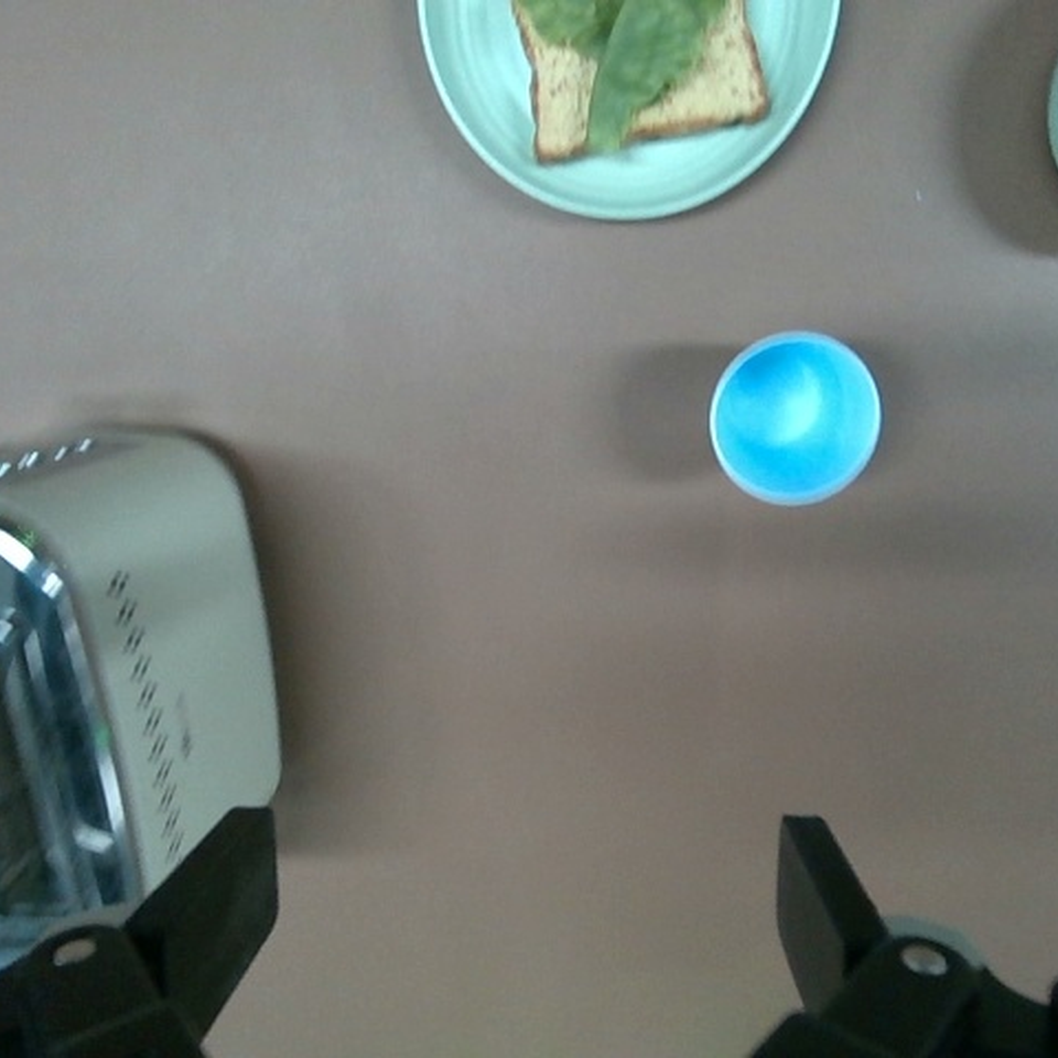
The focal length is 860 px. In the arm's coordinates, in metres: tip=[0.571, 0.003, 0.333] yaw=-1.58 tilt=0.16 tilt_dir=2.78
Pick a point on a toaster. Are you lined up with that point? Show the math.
Toaster: at (175, 640)
Spot straight below the gripper: (597, 504)
Gap right in the image ≈ -0.197 m
Gap up in the image ≈ -0.041 m
Image right, in the arm's axes = (cos(yaw), sin(yaw)) = (cos(-1.58), sin(-1.58)) = (-0.009, -1.000)
Image up, in the arm's axes = (-sin(yaw), cos(yaw)) = (1.000, -0.009)
Move = gap right · image right + gap up · image up = -0.197 · (-0.009, -1.000) + (-0.041) · (1.000, -0.009) = (-0.039, 0.197) m
Goal = tip + move = (0.571, 0.003) + (-0.039, 0.197) = (0.532, 0.200) m
Length of the move = √((-0.039)² + 0.197²) = 0.201 m
Lined up (within 0.02 m)? 0.201 ≥ 0.02, so no
